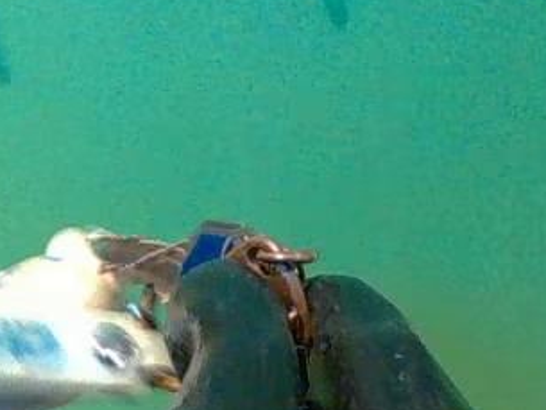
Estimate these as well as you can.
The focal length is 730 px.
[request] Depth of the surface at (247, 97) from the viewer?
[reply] Somewhere near 20.7cm.
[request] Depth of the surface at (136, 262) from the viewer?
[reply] Somewhere near 11.8cm.
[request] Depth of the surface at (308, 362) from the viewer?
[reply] Somewhere near 8.4cm.
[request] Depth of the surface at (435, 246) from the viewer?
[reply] Somewhere near 20.7cm.
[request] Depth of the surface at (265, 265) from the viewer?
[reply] Somewhere near 10.3cm.
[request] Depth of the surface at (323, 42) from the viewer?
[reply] Somewhere near 19.6cm.
